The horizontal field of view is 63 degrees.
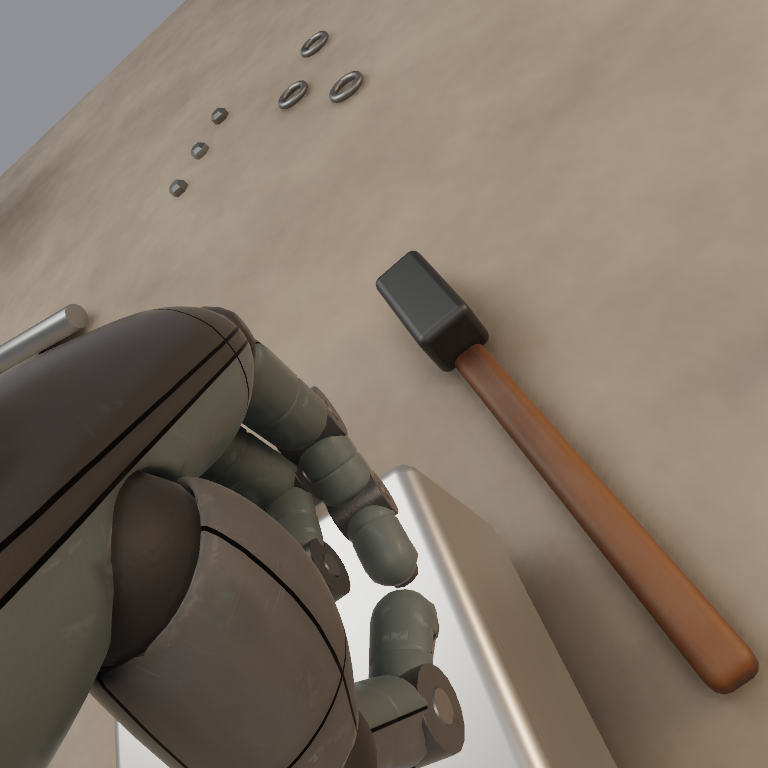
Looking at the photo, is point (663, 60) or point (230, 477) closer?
point (230, 477)

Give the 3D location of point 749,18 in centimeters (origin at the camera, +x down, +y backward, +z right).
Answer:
(-33.1, -56.8, 33.1)

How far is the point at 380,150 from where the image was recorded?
0.82 metres

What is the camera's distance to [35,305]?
128.4 cm

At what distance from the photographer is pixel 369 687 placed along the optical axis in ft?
0.43

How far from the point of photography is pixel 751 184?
0.47m

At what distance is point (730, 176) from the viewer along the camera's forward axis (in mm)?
487

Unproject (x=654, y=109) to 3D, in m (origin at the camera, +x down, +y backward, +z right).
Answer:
(-0.251, -0.574, 0.247)

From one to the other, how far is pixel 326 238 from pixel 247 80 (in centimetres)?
71.1

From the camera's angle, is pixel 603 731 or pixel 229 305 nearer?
pixel 603 731

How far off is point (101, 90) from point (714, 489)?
2353mm

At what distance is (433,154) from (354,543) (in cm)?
64.4

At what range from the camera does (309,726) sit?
95 millimetres

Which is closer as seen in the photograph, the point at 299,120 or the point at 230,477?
the point at 230,477

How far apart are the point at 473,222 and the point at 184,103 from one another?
1.11 m

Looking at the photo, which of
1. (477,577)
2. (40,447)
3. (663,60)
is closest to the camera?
(40,447)

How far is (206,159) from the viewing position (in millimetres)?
1176

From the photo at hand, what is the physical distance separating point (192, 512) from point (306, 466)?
10.1cm

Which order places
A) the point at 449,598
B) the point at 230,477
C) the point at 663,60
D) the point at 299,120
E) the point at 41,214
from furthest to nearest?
the point at 41,214, the point at 299,120, the point at 663,60, the point at 449,598, the point at 230,477

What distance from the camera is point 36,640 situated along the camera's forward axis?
2.51 inches

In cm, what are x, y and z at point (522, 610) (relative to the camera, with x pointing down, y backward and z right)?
(12.1, -33.4, 7.4)

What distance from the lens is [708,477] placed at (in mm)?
378

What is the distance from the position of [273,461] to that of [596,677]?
0.27 meters
